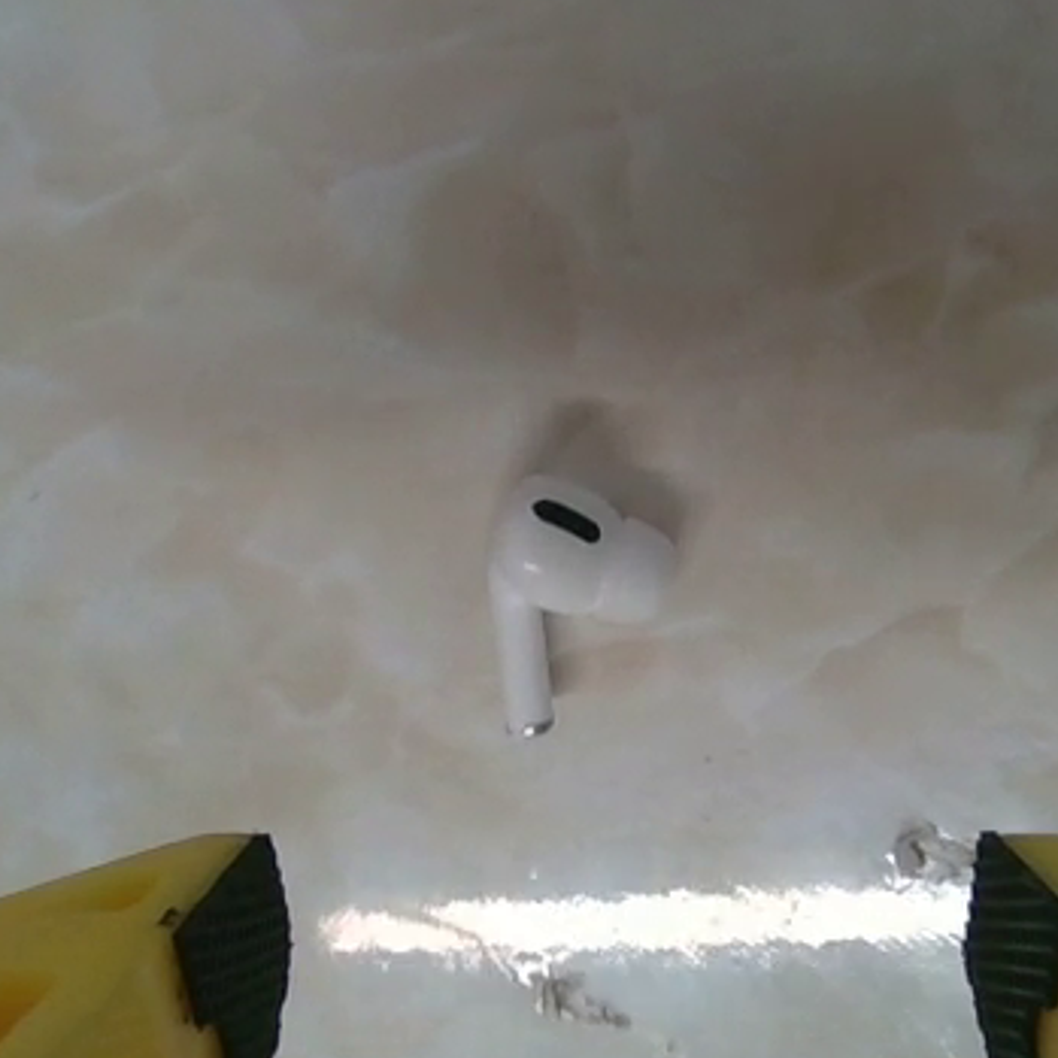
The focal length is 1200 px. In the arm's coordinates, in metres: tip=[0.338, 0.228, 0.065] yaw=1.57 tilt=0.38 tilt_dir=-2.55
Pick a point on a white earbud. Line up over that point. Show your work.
White earbud: at (571, 559)
Spot straight below the gripper: (723, 668)
Gap right in the picture ≈ -0.016 m
Gap up in the picture ≈ 0.016 m
Picture right, in the arm's axes = (cos(yaw), sin(yaw)) = (cos(1.57), sin(1.57)) = (0.001, 1.000)
Picture up, in the arm's axes = (-sin(yaw), cos(yaw)) = (-1.000, 0.001)
Move = gap right * picture right + gap up * picture up = -0.016 * (0.001, 1.000) + 0.016 * (-1.000, 0.001) = (-0.016, -0.016) m
Target = tip + move = (0.338, 0.228) + (-0.016, -0.016) = (0.322, 0.212) m
Distance to move = sqrt((-0.016)^2 + (-0.016)^2) = 0.023 m
Already lined up (within 0.02 m)? 0.023 >= 0.02, so no
